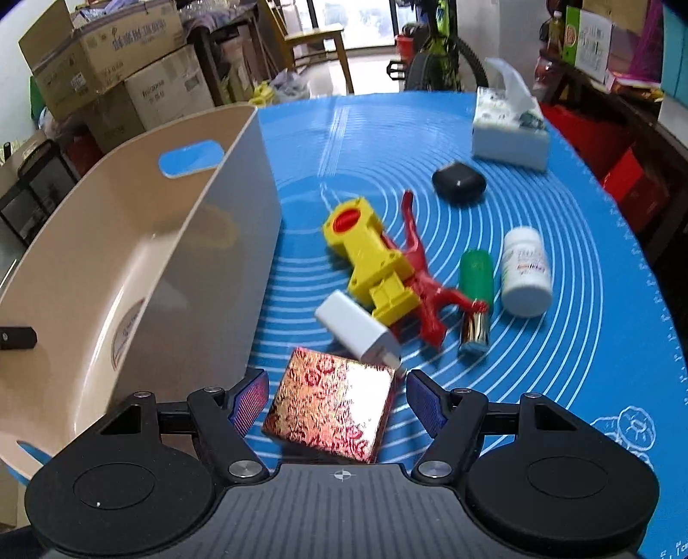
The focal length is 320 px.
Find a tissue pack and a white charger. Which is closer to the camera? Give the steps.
Tissue pack: at (510, 129), depth ≈ 27.8 cm
White charger: at (357, 327), depth ≈ 17.9 cm
Comparison: 17.9 < 27.8
Answer: white charger
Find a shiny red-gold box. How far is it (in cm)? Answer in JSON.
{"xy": [331, 409], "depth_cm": 15.7}
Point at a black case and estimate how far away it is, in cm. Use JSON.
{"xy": [458, 181], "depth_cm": 27.1}
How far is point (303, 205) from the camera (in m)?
0.32
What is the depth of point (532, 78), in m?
0.95
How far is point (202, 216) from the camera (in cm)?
14.3
